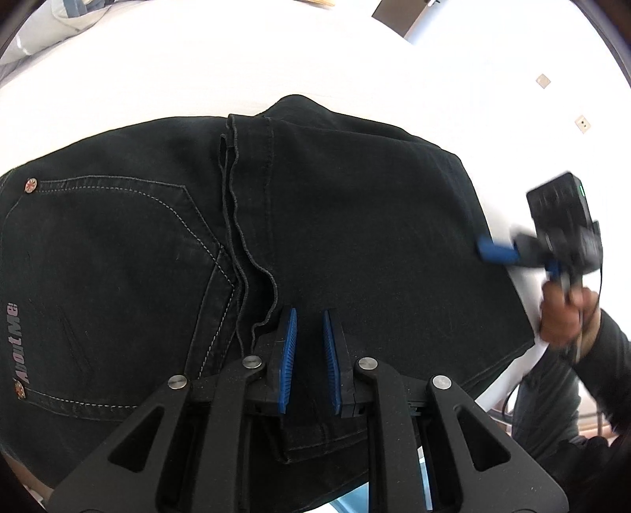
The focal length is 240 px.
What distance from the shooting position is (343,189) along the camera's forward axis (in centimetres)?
16.9

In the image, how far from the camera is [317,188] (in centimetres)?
16.2

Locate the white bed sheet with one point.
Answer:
(275, 59)

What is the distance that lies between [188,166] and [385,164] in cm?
15.2

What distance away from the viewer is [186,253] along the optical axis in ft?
0.41

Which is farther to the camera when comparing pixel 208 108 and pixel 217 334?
pixel 208 108

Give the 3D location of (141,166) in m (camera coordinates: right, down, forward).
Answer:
(-0.119, -0.062, 0.131)

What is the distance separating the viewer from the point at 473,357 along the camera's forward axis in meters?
0.15

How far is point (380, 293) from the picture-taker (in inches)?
6.09

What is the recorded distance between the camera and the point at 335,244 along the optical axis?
0.513 feet

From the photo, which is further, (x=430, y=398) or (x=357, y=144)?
(x=357, y=144)

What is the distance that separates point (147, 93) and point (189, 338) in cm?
25.3

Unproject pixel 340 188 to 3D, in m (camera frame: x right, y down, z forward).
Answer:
(0.019, -0.048, 0.168)

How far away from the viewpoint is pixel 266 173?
0.501 feet

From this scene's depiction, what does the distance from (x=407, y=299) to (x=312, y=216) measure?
0.284 feet

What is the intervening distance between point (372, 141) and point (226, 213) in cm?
13.4

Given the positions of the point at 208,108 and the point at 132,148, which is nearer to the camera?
the point at 132,148

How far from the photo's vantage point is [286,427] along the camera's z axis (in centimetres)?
10.3
